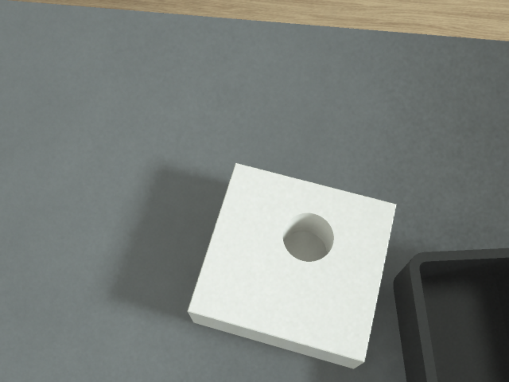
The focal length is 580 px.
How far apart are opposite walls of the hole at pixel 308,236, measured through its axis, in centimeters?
2.9
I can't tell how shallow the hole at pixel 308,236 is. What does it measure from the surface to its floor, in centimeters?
3.4
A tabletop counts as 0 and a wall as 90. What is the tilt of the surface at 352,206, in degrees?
0
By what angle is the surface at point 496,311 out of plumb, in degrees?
90
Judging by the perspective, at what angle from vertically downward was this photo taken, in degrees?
23
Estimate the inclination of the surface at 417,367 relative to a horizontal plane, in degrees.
90
